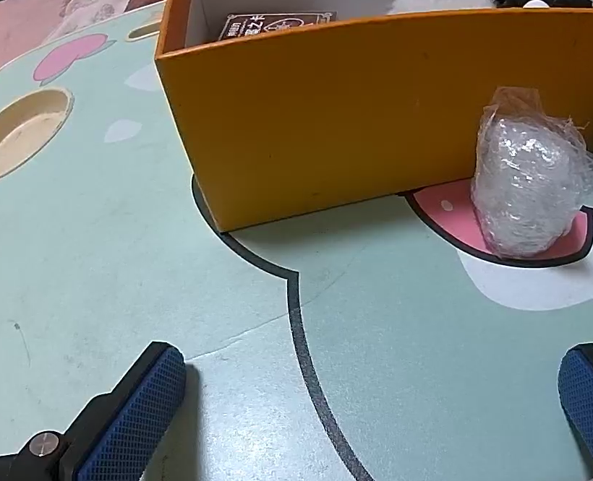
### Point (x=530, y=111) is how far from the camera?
Approx. 125 millimeters

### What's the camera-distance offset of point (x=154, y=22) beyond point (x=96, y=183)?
Approx. 94 millimeters

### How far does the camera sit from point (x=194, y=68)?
Approx. 105 millimeters

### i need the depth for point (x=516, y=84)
Approx. 122 millimeters

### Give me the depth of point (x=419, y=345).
Approx. 122 millimeters

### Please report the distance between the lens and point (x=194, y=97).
Approx. 111 millimeters

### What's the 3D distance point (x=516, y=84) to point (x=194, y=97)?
Approx. 97 millimeters

